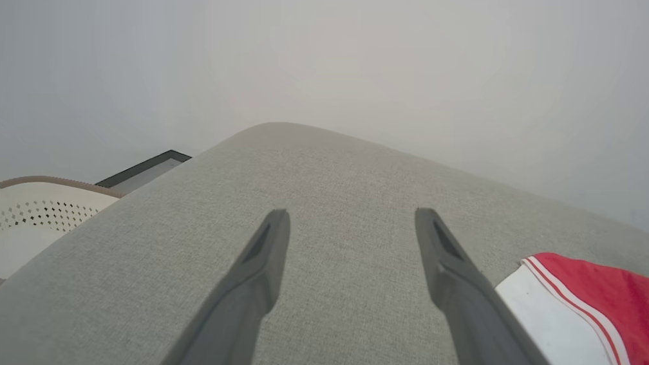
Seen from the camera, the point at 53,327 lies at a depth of 0.23 m.
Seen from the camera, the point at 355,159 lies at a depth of 0.47 m.
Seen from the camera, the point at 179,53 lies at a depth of 0.91 m.
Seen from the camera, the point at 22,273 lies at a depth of 0.26 m.
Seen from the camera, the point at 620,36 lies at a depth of 0.51 m.
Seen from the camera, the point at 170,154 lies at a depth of 1.13 m.
